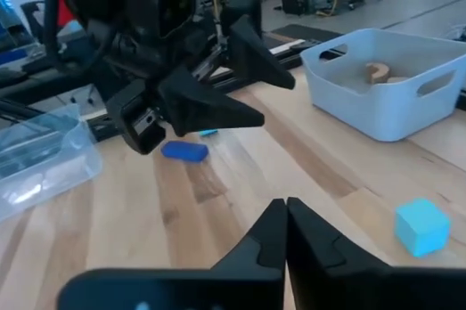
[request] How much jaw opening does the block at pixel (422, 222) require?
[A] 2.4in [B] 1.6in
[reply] B
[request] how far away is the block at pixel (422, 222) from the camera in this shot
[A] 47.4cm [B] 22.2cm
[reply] B
